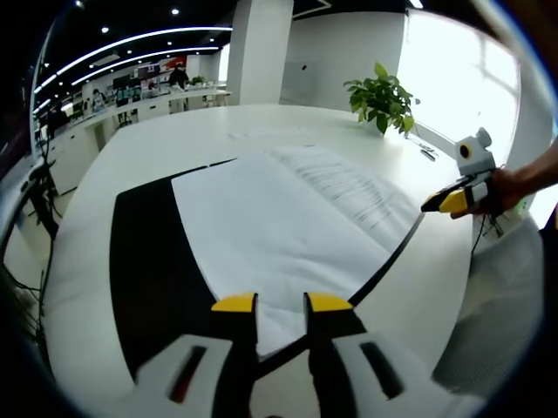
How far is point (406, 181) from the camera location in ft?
1.28

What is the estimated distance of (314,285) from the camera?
16.0 cm

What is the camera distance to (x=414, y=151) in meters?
0.73

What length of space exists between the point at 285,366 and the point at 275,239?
0.13 m

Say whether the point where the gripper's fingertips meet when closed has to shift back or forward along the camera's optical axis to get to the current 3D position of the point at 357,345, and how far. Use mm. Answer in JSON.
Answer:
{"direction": "back", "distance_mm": 64}

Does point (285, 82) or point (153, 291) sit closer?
point (153, 291)

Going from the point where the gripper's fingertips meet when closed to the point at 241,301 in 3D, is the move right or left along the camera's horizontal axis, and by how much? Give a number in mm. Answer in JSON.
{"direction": "left", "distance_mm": 26}

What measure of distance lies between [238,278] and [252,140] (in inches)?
14.81

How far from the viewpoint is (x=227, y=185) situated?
27.2 centimetres

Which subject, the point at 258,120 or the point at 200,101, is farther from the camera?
the point at 200,101

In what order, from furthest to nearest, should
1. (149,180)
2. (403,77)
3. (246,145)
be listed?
(403,77), (246,145), (149,180)

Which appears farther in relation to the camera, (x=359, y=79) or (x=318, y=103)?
(x=318, y=103)

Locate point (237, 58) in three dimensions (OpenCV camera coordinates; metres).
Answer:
(-0.663, -2.306, 2.047)

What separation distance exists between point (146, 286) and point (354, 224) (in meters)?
0.25

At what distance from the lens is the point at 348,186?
298 millimetres

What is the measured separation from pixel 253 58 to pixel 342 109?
1.59m

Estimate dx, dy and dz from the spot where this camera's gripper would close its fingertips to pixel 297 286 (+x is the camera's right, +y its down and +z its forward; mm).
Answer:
(12, 12, 43)

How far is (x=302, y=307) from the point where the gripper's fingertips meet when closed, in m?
0.04

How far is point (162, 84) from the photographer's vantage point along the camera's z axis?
3125mm

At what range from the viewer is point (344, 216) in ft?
0.78

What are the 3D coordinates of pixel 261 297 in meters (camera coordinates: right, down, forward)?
(-0.017, 0.077, 0.146)

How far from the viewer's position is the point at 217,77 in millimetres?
5205

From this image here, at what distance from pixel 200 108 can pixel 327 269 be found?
5.18 metres

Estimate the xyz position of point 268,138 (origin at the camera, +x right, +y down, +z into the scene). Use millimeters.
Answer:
(-32, -189, 468)

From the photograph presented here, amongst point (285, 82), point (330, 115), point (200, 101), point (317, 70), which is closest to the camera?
point (330, 115)

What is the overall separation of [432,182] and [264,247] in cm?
57.1

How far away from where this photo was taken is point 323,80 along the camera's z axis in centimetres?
245.6
